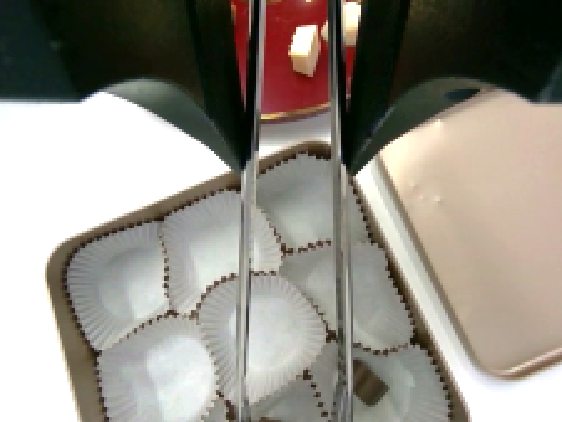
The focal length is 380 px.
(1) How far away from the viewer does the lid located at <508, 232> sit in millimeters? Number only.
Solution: 258
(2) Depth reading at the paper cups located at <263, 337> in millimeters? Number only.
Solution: 241
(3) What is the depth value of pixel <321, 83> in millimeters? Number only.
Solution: 288
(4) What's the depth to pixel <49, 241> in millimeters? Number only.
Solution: 271
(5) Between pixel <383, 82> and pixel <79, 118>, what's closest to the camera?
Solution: pixel <383, 82>
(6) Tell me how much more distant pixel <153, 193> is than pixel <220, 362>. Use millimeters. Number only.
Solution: 57
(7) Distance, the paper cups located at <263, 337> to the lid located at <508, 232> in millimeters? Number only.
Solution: 184
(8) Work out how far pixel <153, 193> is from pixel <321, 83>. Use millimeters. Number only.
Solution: 152
